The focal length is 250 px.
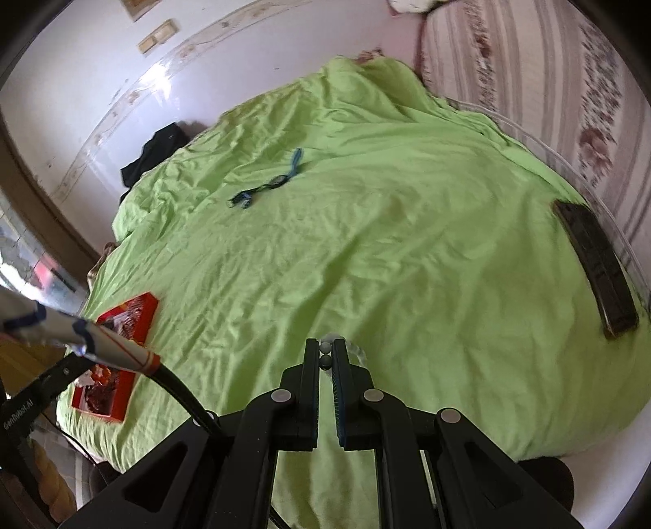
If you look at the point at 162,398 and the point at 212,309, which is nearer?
the point at 162,398

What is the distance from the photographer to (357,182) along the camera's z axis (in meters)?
0.388

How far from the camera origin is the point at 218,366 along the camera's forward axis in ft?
0.868

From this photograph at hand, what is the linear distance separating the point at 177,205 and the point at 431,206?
69.4 centimetres

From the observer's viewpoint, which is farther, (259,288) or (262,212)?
(262,212)

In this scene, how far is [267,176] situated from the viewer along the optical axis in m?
0.557

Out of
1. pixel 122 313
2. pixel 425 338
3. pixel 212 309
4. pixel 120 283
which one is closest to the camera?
pixel 425 338

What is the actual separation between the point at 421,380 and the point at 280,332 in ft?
0.494

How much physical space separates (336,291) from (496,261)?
172mm

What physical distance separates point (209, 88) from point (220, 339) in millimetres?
904

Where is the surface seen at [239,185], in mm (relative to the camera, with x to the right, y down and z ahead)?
(-207, -240, 574)

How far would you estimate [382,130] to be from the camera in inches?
16.19

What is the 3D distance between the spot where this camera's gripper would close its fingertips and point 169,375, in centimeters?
8.9

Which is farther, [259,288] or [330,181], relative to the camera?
[330,181]

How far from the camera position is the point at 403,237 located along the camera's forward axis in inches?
10.88

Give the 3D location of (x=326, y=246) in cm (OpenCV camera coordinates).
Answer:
(0.7, -4.4, 32.4)

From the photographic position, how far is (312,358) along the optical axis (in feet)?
0.339

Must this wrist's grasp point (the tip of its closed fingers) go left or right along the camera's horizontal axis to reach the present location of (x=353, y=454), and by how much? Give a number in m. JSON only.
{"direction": "right", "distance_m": 0.023}

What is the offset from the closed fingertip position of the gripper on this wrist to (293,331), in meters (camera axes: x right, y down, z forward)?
(-0.030, 0.016, 0.124)

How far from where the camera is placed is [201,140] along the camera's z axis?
584 millimetres

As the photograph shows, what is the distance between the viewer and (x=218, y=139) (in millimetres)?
562

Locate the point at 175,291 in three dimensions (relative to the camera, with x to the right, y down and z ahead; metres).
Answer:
(-0.274, 0.020, 0.413)

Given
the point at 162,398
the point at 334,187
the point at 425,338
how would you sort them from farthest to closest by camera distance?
the point at 334,187 > the point at 162,398 > the point at 425,338

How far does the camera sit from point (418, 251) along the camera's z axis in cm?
25.5

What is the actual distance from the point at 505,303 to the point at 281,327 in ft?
0.733

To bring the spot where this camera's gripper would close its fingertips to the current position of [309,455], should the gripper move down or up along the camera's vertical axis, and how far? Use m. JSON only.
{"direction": "down", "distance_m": 0.106}

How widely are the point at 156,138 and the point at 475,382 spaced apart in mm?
1100
